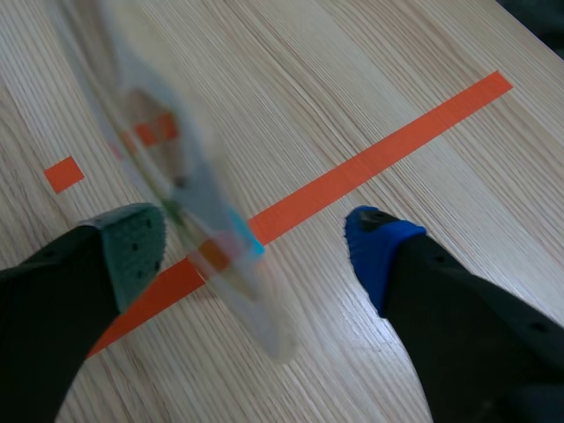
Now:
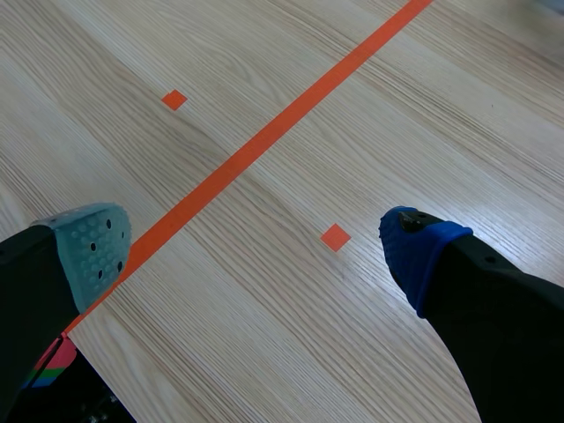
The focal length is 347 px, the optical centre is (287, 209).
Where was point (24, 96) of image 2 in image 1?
out of view
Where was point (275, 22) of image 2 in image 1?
[256, 80]
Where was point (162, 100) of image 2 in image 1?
[46, 170]
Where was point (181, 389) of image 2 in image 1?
out of view
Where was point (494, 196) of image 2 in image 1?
out of view
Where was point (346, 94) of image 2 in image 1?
[328, 227]
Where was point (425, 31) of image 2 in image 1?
[473, 144]
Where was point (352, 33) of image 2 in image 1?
[365, 124]
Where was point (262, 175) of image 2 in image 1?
[152, 346]
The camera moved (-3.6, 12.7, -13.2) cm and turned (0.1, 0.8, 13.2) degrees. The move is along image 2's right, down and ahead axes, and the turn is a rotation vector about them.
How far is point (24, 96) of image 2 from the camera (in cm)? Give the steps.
Same point in image 1: out of view, so can't triangulate
Estimated depth: about 36.0 cm
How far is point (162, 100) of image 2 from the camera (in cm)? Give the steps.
Same point in image 1: (46, 170)
Lens distortion: small
With the camera's turn undone = (46, 170) rotated by (-0.1, -0.8, -13.2) degrees = (36, 227)
Disparity in y = 227 - 100 = 127 px
Pixels from centre = 227 - 209 = 18 px
Depth = (focal length * move down - pixels from centre * move ahead) / disparity = (347 * 12.7 - 18 * (-13.2)) / 127 = (4406.9 - (-237.6)) / 127 = 4644.5 / 127 = 36.6 cm
